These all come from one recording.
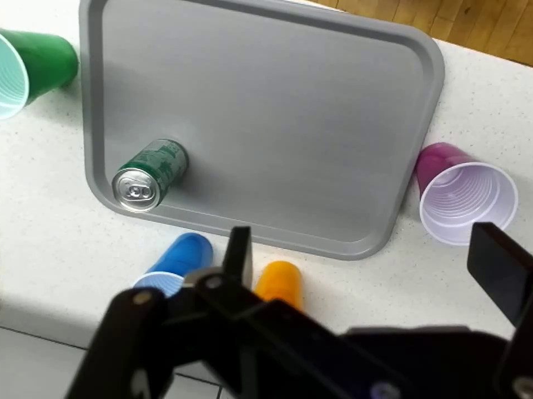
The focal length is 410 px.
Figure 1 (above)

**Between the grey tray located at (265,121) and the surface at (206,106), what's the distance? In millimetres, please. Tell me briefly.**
About 75 millimetres, straight-line.

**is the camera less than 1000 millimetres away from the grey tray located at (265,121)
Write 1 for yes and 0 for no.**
1

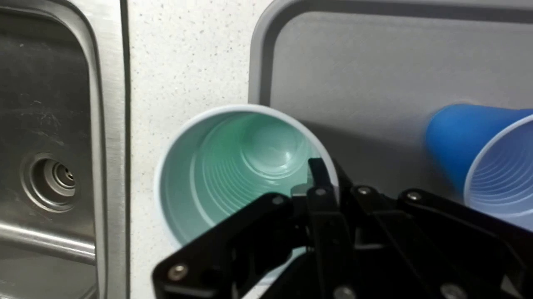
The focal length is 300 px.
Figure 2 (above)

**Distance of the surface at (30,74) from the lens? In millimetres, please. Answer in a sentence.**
It's about 473 millimetres away.

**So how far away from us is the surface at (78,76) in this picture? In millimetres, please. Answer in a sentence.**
The camera is 460 millimetres from the surface at (78,76).

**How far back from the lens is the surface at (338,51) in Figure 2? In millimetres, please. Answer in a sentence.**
That's 282 millimetres.

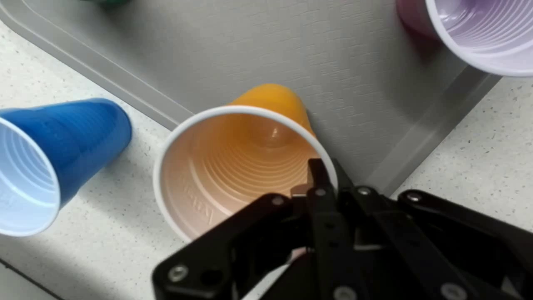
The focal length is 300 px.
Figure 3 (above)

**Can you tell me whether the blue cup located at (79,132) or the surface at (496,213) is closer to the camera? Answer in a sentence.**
The blue cup located at (79,132) is closer to the camera.

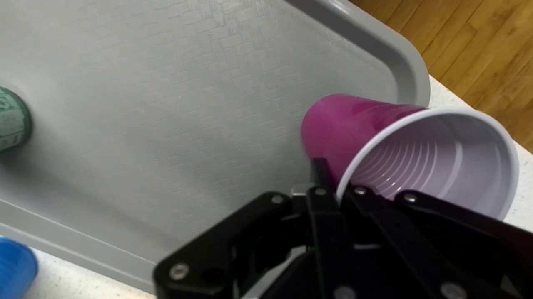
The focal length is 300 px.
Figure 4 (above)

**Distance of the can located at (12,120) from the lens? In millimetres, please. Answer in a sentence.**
The depth is 230 millimetres.

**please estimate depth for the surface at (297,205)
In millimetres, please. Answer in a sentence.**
The camera is 125 millimetres from the surface at (297,205).

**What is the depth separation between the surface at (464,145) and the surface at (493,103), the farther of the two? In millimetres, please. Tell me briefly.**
Roughly 1012 millimetres farther from the camera.

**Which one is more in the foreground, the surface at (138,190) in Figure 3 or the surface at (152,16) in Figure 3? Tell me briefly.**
The surface at (152,16) in Figure 3, I think.

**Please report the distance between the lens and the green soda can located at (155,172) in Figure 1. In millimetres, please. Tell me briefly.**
Around 445 millimetres.

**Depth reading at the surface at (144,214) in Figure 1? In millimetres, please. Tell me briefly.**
Looks like 569 millimetres.

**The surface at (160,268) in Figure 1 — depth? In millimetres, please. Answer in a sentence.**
That's 495 millimetres.

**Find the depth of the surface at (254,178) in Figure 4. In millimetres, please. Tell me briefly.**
Looks like 274 millimetres.

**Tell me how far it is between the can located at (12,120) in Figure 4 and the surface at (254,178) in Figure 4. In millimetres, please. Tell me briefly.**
Close to 191 millimetres.

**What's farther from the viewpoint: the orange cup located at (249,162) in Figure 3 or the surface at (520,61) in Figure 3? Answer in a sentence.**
The orange cup located at (249,162) in Figure 3 is further away.

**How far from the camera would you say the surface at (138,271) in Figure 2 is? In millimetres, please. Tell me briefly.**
Estimated at 401 millimetres.

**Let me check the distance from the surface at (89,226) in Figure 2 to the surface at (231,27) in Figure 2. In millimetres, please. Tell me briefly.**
Close to 461 millimetres.

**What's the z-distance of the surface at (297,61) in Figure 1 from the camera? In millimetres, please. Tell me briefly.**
464 millimetres, roughly.

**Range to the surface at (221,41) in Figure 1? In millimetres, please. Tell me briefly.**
Looks like 466 millimetres.

